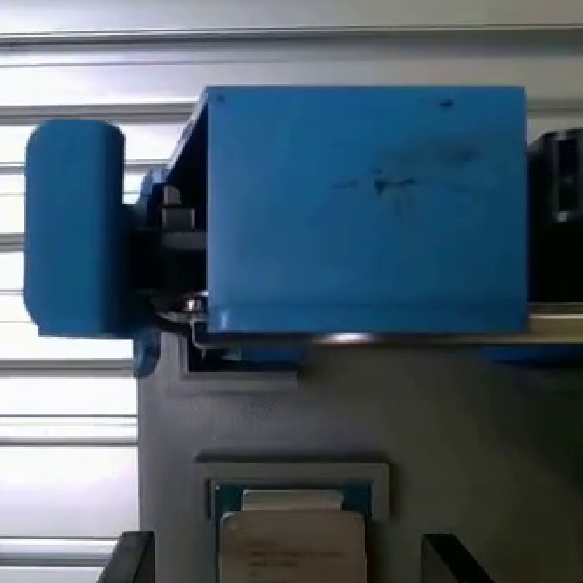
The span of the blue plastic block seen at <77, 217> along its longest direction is 15 millimetres.
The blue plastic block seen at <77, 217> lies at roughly 49 millimetres from the camera.
